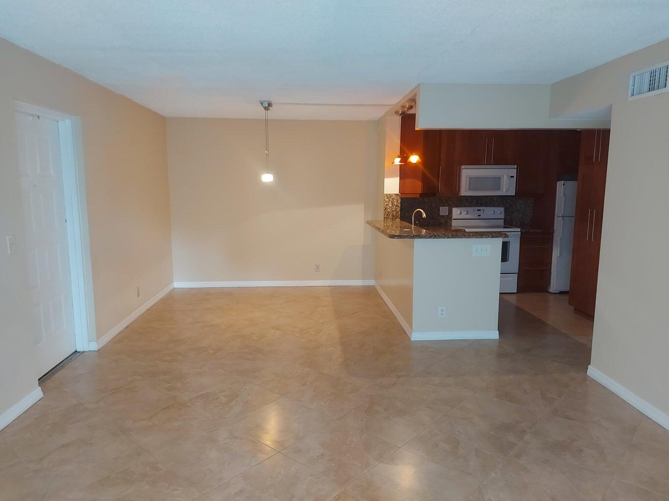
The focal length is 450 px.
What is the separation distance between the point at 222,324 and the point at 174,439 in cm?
227

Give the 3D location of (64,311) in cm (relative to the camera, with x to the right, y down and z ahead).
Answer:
(-234, 53, 390)

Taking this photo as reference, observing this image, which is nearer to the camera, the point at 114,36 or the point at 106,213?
the point at 114,36

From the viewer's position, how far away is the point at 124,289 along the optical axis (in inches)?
190

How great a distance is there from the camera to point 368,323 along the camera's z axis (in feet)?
16.4

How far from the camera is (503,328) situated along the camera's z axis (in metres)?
4.80

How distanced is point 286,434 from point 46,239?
2489 mm

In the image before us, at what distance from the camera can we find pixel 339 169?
257 inches

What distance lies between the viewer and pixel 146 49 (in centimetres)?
305

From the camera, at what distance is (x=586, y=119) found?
4.10 m

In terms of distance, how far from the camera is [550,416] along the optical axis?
2.98 meters

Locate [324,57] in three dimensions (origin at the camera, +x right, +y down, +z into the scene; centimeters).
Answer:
(-7, -138, 321)

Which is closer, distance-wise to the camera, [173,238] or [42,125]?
[42,125]

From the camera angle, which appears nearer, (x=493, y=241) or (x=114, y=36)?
(x=114, y=36)

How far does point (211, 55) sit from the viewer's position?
316 centimetres

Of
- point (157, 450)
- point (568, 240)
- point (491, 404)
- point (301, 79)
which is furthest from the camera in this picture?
point (568, 240)

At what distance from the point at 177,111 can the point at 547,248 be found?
17.4 feet

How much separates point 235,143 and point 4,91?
3.63m

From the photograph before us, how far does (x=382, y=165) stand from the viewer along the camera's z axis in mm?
6172

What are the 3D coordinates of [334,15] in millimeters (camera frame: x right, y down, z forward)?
(3, -1258, 2404)

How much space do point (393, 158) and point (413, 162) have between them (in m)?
0.30

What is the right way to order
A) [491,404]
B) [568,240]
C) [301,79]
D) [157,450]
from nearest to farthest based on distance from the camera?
[157,450]
[491,404]
[301,79]
[568,240]

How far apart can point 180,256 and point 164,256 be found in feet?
1.28
